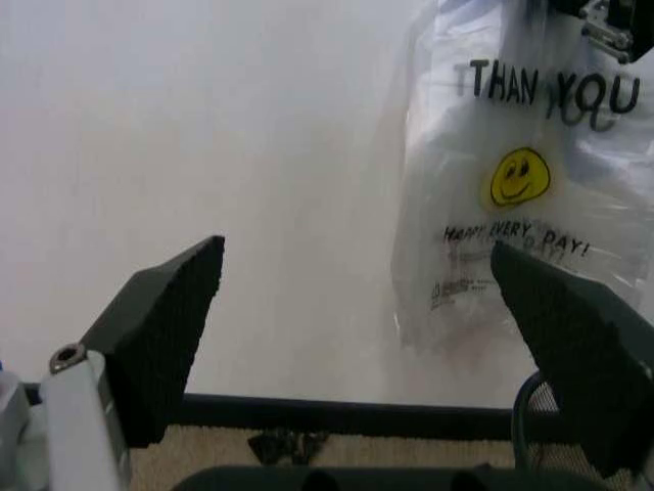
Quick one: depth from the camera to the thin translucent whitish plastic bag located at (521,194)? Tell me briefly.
43.2 cm, roughly.

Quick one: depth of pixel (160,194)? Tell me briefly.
46.4 cm, roughly.

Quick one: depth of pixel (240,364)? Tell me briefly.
54.4 cm, roughly.

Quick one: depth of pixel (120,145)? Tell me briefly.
44.4 cm, roughly.

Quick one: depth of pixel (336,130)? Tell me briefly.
44.2 cm, roughly.

